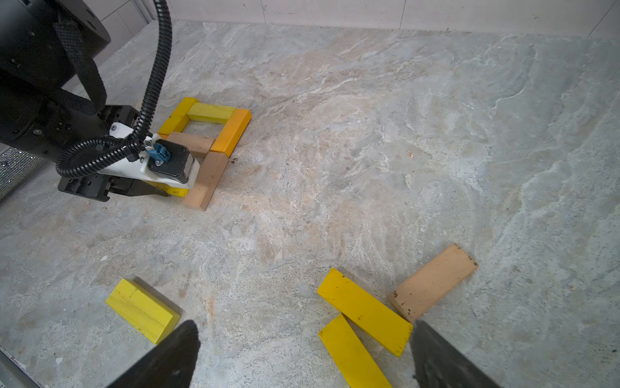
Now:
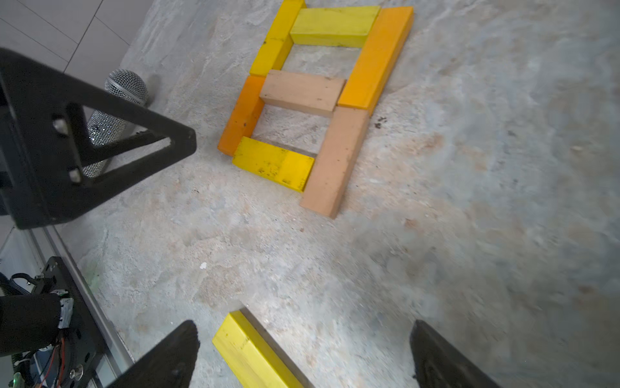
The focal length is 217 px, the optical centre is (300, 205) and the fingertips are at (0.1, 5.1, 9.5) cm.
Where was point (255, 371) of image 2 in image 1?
[139, 307]
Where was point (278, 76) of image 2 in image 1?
[176, 135]
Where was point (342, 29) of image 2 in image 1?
[216, 115]
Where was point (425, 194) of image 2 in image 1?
[252, 192]
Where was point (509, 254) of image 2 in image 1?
[284, 213]
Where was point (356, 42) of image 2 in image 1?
[223, 122]
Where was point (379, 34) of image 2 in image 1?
[233, 119]
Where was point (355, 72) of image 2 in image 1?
[220, 135]
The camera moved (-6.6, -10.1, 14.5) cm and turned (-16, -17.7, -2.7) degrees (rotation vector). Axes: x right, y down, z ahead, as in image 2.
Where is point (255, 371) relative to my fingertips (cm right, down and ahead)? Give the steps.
Match in image 1: (139, 307)
Lens distortion: small
Without the rotation = (139, 307) rotated by (16, 17.7, 2.7) degrees = (231, 226)
Shift in y = 226 − 371 = -145 px
Pixels from centre = 226 − 205 = 21 px
Depth = (focal length × move down − pixels from centre × move ahead) ÷ shift = (217 × (-10.1) − 21 × 14.5) ÷ (-145) = (-2191.7 − 304.5) ÷ (-145) = -2496.2 ÷ (-145) = 17.2 cm
Right of the camera ≈ -3.6 cm
Down from the camera ≈ 12.2 cm
Offset = (right, down, depth) − fingertips = (-3.6, 12.2, 17.2) − (0.1, 5.1, 9.5) = (-3.7, 7.1, 7.7) cm
If I closed now, would that point be between the fingertips? no
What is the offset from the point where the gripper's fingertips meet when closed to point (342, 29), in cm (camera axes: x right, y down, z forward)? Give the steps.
Match in image 1: (216, 115)
Lens distortion: small
Without the rotation = (216, 115) rotated by (16, 17.7, 2.7) degrees = (286, 39)
Shift in x = 286 − 342 = -56 px
Pixels from centre = 286 − 300 = -14 px
Depth = (focal length × move right − pixels from centre × move ahead) ÷ shift = (217 × (-6.6) − (-14) × 14.5) ÷ (-56) = (-1432.2 − (-203)) ÷ (-56) = -1229.2 ÷ (-56) = 21.9 cm
Right of the camera ≈ 4.2 cm
Down from the camera ≈ -16.6 cm
Offset = (right, down, depth) − fingertips = (4.2, -16.6, 21.9) − (0.1, 5.1, 9.5) = (4.1, -21.7, 12.4) cm
If I closed now, would that point be between the fingertips? no
